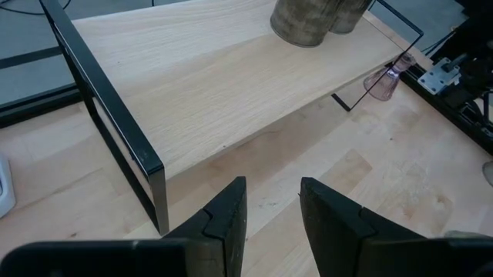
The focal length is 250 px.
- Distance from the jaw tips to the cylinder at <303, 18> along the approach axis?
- 8.7 inches
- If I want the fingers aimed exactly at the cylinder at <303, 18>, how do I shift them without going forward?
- right: 2.1 inches; up: 3.6 inches
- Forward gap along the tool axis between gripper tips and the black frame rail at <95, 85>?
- 3.2 inches
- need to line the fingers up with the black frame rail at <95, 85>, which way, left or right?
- left
